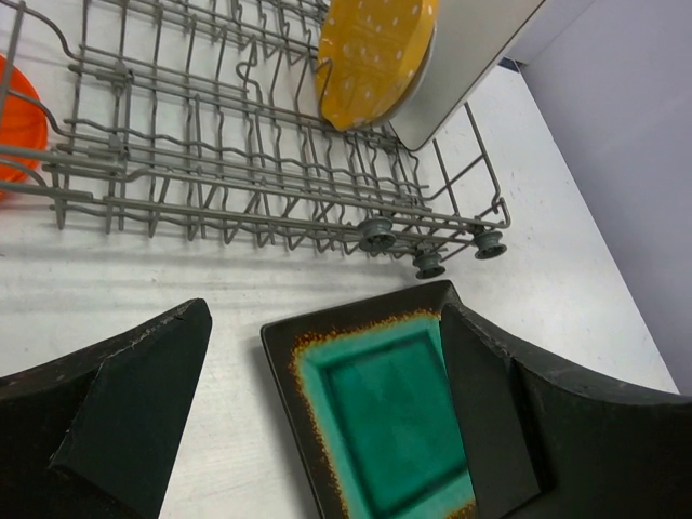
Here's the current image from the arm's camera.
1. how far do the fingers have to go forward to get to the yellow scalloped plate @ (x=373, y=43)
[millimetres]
Approximately 349 mm.
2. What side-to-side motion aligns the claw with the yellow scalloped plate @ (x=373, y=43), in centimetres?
Right by 3.8 cm.
